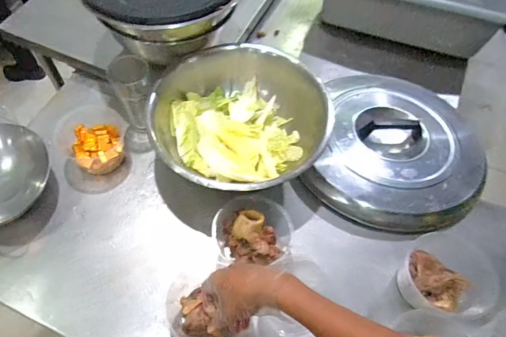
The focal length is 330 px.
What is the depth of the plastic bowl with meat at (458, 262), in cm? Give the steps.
Edges: (395, 277), (498, 277)
Actual span ≈ 17.8 cm
Span in the image = 498 − 395 = 103 px
Depth = focal length × actual span ÷ span in the image = 330 × 17.8 ÷ 103 = 57.0 cm
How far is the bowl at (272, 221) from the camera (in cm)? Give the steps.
Edges: (211, 228), (293, 228)
Actual span ≈ 15.9 cm
Span in the image = 293 − 211 = 82 px
Depth = focal length × actual span ÷ span in the image = 330 × 15.9 ÷ 82 = 64.0 cm
